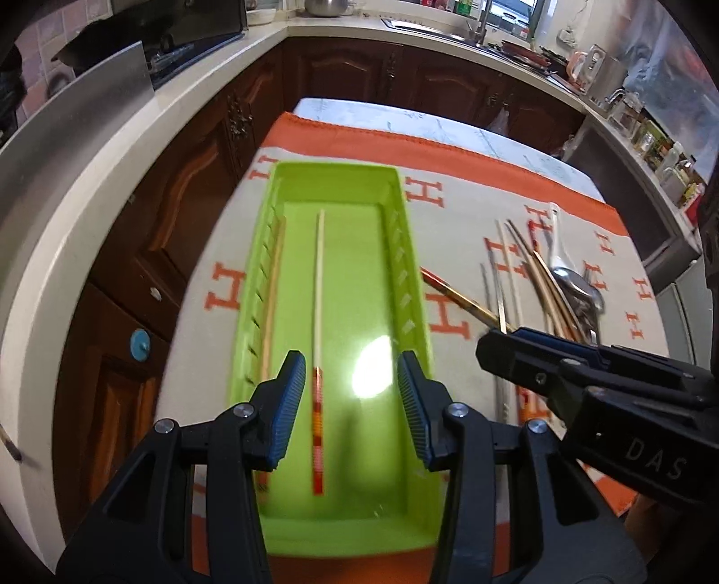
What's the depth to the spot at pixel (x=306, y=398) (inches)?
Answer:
around 7.0 inches
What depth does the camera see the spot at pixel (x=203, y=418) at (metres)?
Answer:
around 0.159 metres
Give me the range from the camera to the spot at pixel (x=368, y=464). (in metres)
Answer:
around 0.158 metres
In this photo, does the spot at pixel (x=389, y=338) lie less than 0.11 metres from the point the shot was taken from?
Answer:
no
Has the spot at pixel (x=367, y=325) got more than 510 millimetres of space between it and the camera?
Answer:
no
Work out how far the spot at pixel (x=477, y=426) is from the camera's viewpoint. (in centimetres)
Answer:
around 6.9 centimetres
